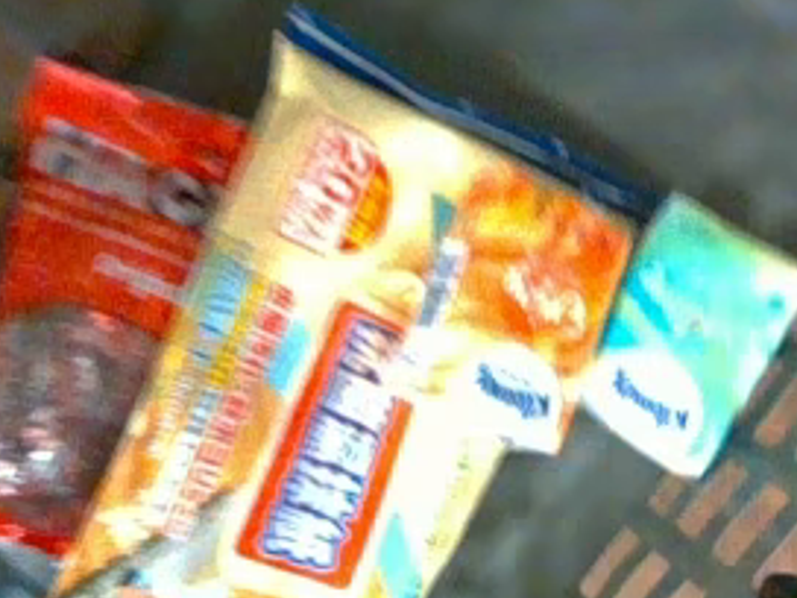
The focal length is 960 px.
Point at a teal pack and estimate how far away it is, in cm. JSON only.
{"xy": [716, 291], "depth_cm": 29.9}
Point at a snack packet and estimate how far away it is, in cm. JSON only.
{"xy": [130, 153], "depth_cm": 29.3}
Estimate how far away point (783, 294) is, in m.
0.298
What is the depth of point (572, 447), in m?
0.333
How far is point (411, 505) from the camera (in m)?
0.303
